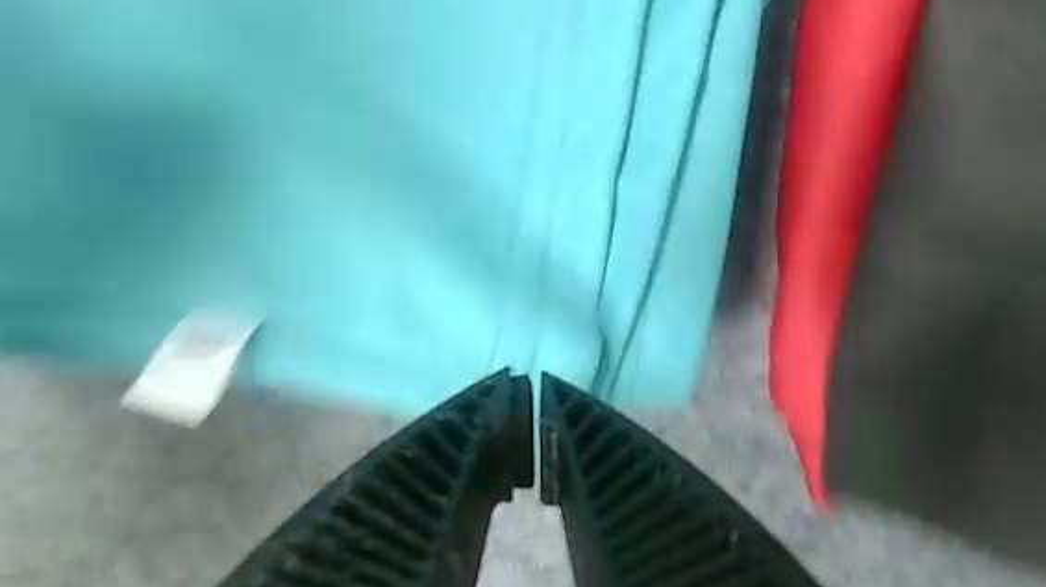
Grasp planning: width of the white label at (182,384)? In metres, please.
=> 0.016 m
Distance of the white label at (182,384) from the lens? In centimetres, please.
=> 18.4 cm
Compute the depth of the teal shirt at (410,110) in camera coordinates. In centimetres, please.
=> 15.7 cm
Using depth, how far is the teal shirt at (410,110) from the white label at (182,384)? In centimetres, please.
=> 8.2 cm
